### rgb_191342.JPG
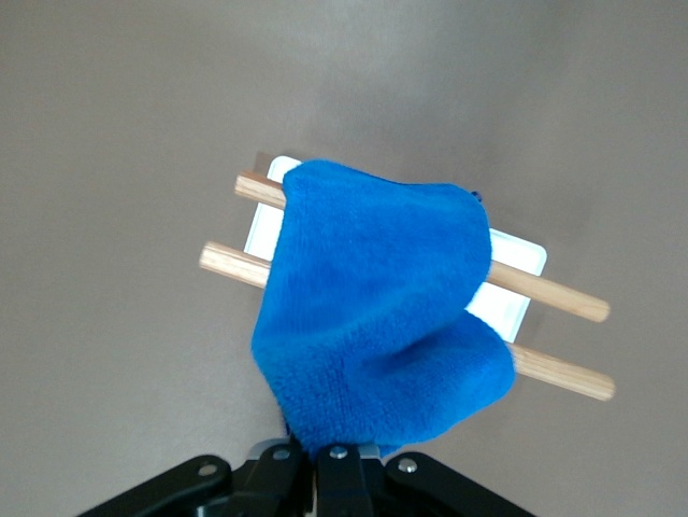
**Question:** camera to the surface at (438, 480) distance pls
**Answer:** ~0.103m.

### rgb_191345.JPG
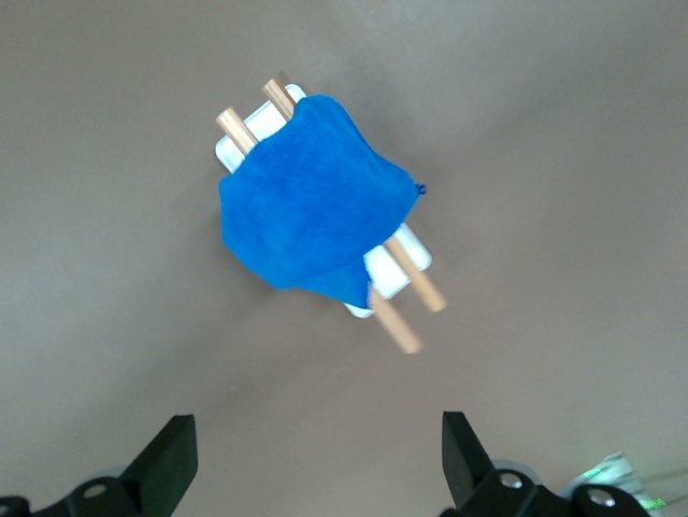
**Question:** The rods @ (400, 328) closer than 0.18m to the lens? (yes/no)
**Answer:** No.

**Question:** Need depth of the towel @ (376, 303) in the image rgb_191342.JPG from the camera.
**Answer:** ~0.170m.

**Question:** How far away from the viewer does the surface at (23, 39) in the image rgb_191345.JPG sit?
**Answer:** ~0.368m.

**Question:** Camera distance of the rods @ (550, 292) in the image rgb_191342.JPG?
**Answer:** ~0.253m.

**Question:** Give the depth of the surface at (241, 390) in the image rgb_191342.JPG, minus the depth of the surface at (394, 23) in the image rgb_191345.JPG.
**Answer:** -0.054m.

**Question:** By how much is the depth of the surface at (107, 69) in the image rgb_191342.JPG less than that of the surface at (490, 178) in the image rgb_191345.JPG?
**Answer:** 0.141m.

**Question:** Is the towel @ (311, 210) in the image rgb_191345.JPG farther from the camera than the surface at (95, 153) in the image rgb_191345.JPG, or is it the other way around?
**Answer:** The surface at (95, 153) in the image rgb_191345.JPG.

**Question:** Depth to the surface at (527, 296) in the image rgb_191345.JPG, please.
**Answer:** ~0.505m.

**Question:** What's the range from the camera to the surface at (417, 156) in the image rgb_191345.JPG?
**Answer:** ~0.446m.

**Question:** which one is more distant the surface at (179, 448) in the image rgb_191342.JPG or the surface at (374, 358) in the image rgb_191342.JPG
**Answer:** The surface at (179, 448) in the image rgb_191342.JPG.

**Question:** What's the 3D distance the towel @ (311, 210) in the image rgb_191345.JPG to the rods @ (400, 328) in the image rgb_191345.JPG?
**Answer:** ~0.129m.

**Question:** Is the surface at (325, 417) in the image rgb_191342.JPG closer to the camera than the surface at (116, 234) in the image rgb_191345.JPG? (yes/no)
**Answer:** Yes.

